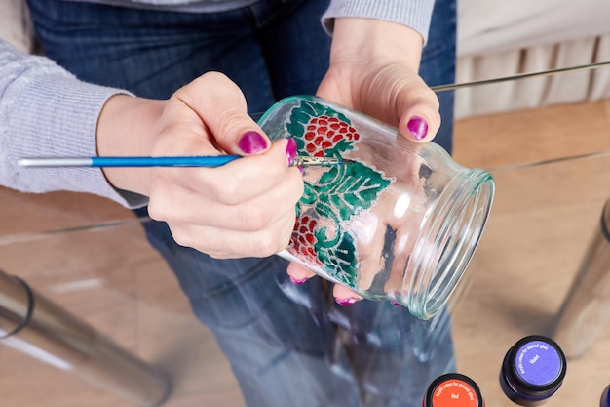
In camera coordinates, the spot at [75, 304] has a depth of 25.8 inches.
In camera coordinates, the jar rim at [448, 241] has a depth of 21.1 inches.
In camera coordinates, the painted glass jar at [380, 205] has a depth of 19.3 inches.
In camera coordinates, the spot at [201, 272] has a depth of 25.6 inches.
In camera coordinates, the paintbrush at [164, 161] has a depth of 16.8 inches.
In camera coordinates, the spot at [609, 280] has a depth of 24.3 inches.
